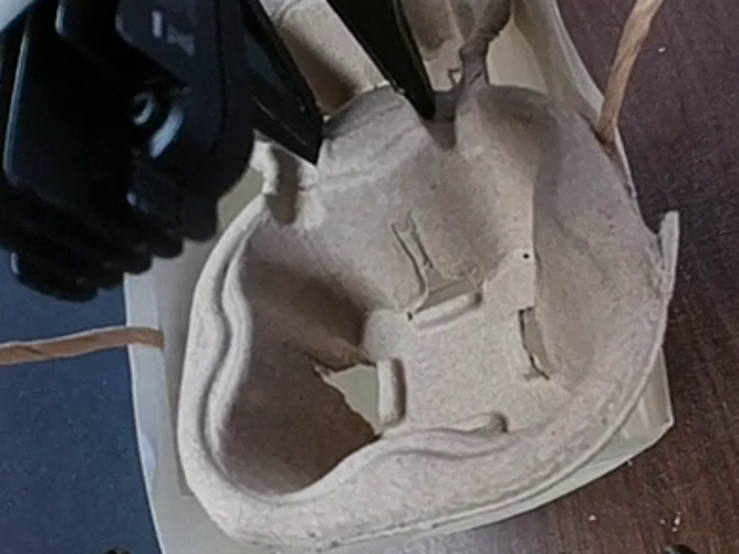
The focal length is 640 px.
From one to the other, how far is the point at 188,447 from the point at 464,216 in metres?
0.087

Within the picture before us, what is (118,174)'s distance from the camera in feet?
0.191

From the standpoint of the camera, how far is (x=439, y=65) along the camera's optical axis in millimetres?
169

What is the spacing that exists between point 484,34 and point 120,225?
131 mm

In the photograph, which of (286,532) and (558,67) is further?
(558,67)

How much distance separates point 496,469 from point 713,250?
330 mm

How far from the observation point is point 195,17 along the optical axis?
0.204ft

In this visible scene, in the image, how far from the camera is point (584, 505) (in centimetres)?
34.1

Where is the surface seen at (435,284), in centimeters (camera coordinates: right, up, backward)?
(1.7, -0.2, -16.9)

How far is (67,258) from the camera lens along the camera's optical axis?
0.064 metres

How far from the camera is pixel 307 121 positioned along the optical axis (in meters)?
0.167

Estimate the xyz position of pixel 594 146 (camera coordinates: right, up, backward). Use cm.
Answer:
(4.5, 2.6, -12.2)

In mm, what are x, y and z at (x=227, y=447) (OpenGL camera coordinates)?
(-30, -35, -129)

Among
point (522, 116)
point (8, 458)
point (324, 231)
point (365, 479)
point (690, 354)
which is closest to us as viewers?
point (365, 479)

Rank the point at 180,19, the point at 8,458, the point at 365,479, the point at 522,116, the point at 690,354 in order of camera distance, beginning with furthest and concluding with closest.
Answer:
the point at 8,458, the point at 690,354, the point at 522,116, the point at 365,479, the point at 180,19

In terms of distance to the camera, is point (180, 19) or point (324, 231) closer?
point (180, 19)

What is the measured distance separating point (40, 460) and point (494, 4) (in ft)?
1.646

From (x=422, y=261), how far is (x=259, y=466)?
0.068 meters

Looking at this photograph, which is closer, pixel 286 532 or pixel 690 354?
pixel 286 532

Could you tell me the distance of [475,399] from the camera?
150 millimetres

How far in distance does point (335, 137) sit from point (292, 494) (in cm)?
9.5

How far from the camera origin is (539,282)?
0.135m

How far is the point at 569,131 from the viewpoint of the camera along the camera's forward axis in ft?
0.414
